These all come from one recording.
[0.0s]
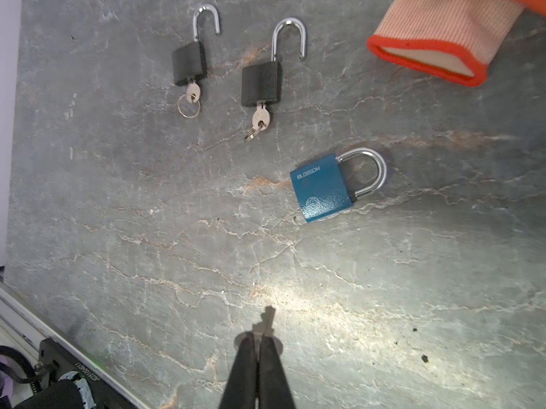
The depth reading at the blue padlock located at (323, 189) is 0.19 meters.
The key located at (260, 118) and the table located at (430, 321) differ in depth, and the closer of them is the table.
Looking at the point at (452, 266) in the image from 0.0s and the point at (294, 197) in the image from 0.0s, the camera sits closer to the point at (452, 266) in the image from 0.0s.
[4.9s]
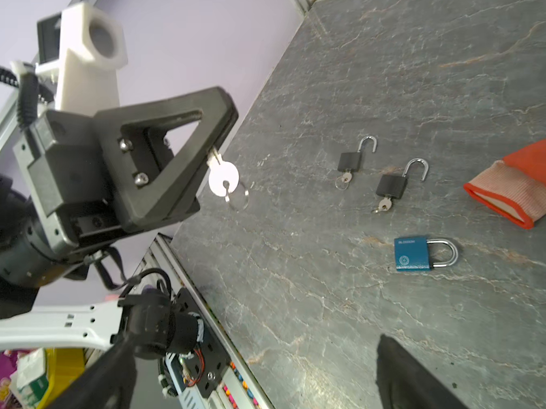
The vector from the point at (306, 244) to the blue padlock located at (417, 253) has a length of 0.16 meters.
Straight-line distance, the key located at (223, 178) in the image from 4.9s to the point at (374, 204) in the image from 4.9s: 0.30 meters.
